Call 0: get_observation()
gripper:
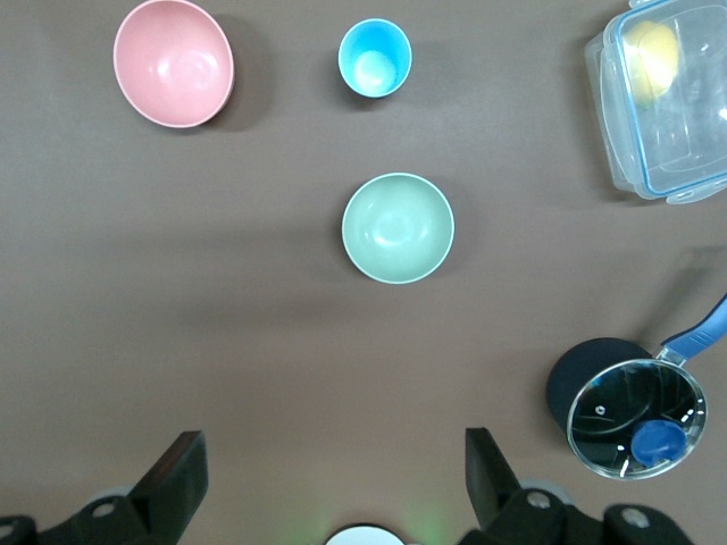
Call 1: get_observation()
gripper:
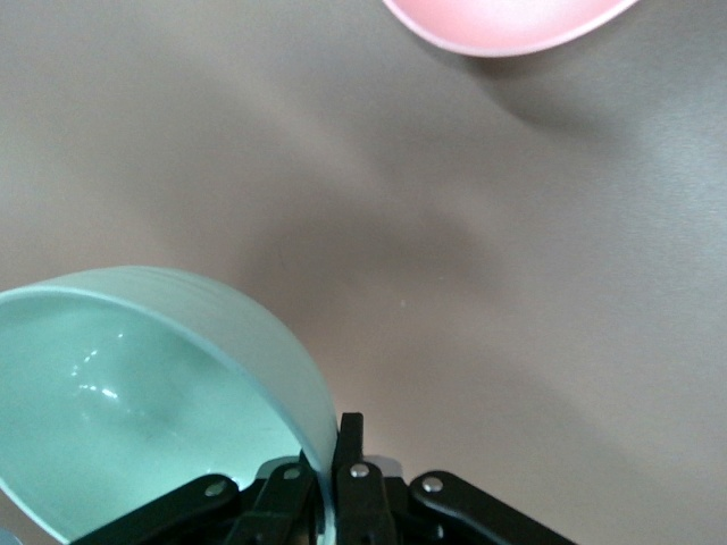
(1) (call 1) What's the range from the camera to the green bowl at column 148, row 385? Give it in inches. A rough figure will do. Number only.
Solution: 7
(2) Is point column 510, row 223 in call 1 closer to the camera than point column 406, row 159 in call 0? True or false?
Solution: True
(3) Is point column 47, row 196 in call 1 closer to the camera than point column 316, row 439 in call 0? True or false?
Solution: True
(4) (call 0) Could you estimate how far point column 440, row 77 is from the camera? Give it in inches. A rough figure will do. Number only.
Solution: 21
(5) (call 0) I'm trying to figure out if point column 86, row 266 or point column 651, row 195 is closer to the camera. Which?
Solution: point column 651, row 195
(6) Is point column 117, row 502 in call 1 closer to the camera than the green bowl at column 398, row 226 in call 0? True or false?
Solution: True
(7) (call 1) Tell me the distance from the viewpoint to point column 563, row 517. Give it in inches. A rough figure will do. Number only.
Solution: 10
